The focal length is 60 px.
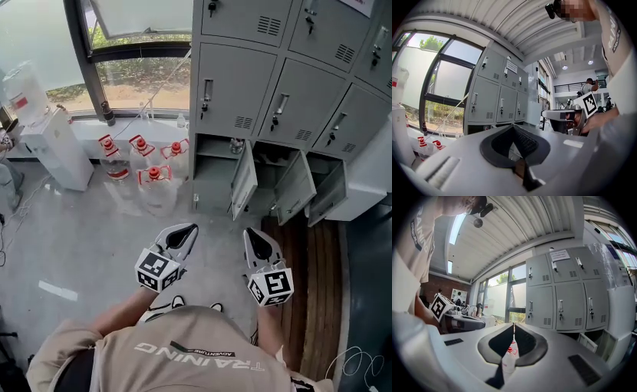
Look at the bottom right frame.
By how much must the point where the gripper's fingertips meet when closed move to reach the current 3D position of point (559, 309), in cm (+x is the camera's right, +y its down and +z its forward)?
(40.4, 8.2, 32.4)

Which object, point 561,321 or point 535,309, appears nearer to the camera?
point 561,321

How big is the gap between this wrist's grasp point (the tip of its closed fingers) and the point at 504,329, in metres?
0.026

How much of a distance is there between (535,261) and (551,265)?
0.211 meters

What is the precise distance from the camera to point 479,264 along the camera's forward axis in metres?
2.174

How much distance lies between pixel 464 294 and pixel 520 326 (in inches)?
186.21

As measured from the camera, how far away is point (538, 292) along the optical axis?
586mm

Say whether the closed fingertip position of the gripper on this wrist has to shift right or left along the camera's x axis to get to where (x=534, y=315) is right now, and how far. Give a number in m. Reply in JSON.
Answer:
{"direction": "right", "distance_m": 0.208}

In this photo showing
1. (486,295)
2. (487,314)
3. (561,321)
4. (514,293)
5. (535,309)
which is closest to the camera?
(561,321)

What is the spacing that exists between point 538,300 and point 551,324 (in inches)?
10.54

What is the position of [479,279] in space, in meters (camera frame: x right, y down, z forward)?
(-2.065, -0.850, 3.068)

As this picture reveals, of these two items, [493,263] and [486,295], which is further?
[486,295]

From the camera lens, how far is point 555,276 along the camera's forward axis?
1.658 ft

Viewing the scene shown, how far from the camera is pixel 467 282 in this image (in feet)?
10.967

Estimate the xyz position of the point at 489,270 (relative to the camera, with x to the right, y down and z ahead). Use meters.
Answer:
(-1.138, -1.042, 2.375)

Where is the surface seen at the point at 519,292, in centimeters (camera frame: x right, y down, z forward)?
(13.0, -3.8, 165.9)

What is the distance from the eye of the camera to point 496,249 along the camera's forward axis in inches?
60.59

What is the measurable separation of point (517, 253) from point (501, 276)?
3.764 ft

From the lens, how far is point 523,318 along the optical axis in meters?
1.435

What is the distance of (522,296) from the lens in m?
1.570

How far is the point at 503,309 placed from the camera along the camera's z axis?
1.875 metres

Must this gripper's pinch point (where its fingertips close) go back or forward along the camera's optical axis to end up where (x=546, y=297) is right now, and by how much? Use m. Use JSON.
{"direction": "forward", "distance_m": 0.421}

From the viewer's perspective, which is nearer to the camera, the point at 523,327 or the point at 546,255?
the point at 523,327

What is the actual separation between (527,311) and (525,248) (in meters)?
1.677

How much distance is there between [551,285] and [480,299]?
343.6cm

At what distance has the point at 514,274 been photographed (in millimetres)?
1899

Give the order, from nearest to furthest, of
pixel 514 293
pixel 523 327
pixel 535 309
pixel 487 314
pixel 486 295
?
1. pixel 523 327
2. pixel 535 309
3. pixel 487 314
4. pixel 514 293
5. pixel 486 295
